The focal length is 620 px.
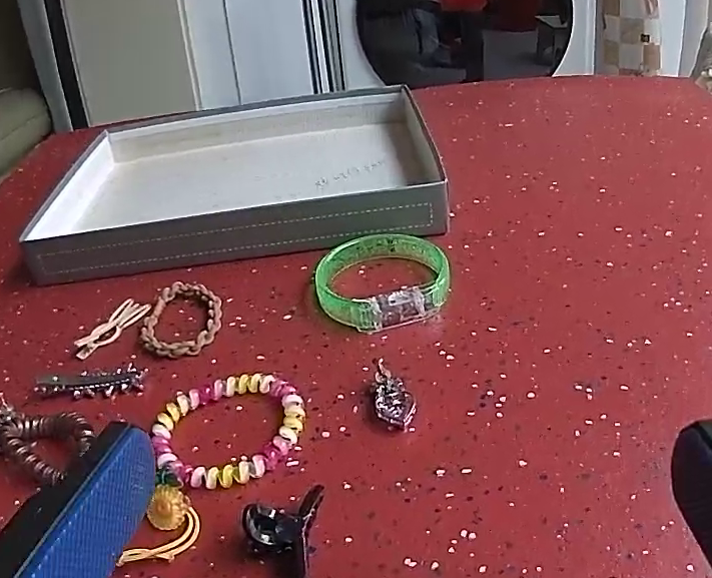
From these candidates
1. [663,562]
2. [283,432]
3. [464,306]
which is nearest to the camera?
[663,562]

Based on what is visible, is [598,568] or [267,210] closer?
[598,568]

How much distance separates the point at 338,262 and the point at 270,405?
0.11 m

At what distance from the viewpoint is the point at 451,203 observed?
41.3 centimetres

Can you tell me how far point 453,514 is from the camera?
0.22 m

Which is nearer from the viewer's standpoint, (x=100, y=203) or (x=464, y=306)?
(x=464, y=306)

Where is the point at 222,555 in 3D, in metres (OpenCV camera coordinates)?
(-0.052, 0.102, 0.217)

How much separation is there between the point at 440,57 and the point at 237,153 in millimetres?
939

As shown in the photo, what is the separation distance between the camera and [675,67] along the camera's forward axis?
1367 millimetres

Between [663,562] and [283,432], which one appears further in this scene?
[283,432]

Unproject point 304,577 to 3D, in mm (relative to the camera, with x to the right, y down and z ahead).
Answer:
(-19, 100, 198)

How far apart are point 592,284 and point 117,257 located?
289mm

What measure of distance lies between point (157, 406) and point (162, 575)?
9.5 centimetres

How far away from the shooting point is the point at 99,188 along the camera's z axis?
502mm

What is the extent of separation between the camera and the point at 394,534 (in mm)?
217

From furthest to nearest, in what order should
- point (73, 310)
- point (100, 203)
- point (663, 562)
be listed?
1. point (100, 203)
2. point (73, 310)
3. point (663, 562)

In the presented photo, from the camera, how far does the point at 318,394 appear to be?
0.28 metres

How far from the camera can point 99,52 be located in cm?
107.9

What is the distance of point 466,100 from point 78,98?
91.6 cm

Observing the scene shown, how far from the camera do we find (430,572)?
0.20 m

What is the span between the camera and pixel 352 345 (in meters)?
0.31

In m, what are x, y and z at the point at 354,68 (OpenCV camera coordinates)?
(-0.008, -0.500, 1.344)

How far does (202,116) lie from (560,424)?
422 mm
